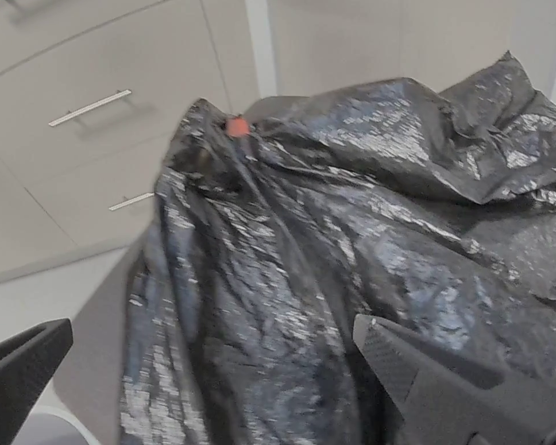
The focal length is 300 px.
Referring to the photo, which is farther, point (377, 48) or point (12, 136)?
point (377, 48)

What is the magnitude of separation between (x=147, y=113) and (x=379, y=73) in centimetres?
44.0

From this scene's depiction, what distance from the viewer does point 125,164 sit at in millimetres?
492

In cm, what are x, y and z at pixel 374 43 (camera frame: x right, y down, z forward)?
(18.8, -31.1, 48.2)

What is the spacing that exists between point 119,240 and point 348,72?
61.1cm

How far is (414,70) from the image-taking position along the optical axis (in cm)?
55.5

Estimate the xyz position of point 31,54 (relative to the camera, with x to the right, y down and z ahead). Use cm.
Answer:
(-34.7, -23.6, 29.1)

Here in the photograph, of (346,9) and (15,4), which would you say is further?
(346,9)

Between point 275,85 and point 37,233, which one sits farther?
point 37,233

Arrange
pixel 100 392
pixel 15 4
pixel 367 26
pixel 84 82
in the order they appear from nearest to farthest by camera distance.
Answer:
pixel 100 392 < pixel 15 4 < pixel 84 82 < pixel 367 26

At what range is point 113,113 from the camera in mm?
413

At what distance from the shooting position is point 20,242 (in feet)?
1.743

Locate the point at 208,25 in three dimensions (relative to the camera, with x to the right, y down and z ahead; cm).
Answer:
(-9.1, -28.5, 36.8)

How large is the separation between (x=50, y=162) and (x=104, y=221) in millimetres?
184

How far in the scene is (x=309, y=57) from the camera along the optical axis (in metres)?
0.463

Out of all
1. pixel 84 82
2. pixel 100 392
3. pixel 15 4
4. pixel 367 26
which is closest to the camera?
pixel 100 392

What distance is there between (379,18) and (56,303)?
0.982 m

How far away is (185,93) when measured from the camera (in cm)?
43.5

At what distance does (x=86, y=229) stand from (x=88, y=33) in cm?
42.4

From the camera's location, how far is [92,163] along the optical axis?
46.4cm

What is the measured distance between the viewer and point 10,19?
24.2cm

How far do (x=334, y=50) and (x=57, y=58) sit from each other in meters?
0.451

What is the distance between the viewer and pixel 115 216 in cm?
57.4
